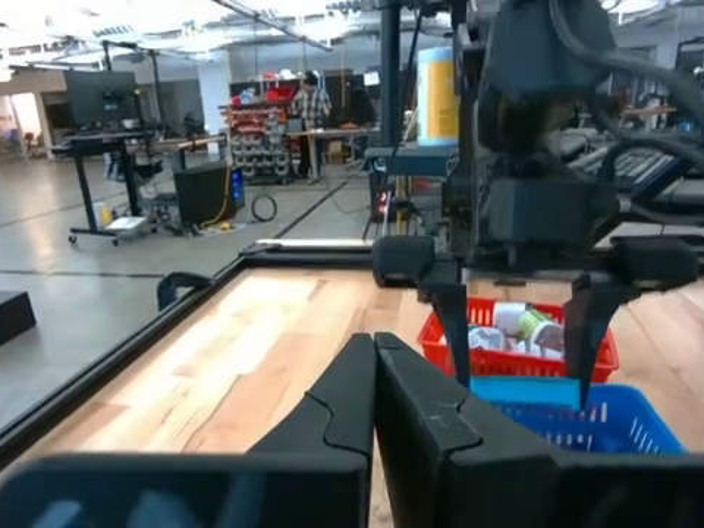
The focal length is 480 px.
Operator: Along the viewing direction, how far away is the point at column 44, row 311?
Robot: It's about 2.701 meters away.
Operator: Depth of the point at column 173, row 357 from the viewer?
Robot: Depth: 0.508 meters.
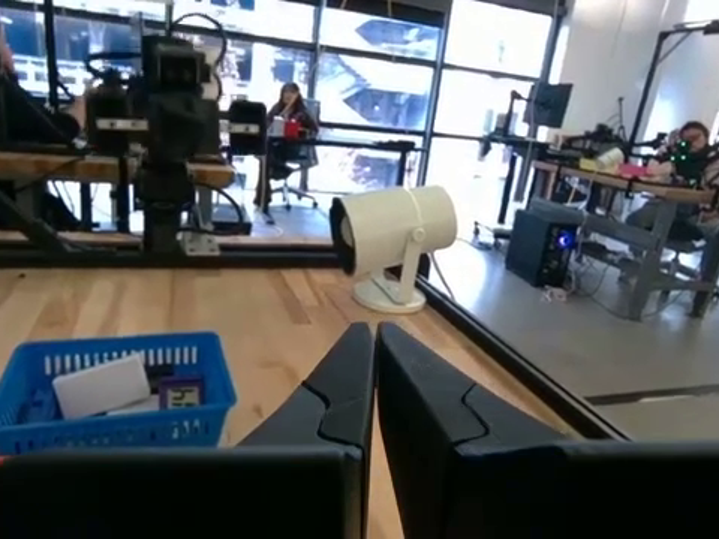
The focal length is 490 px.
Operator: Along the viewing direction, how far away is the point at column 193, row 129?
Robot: It's about 0.470 meters away.
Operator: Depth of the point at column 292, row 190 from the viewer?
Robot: Depth: 3.750 meters.
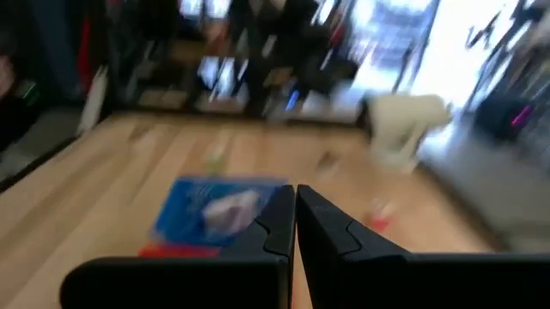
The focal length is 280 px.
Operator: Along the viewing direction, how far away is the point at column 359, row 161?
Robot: It's about 0.615 meters away.
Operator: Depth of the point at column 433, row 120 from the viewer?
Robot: Depth: 0.533 meters.
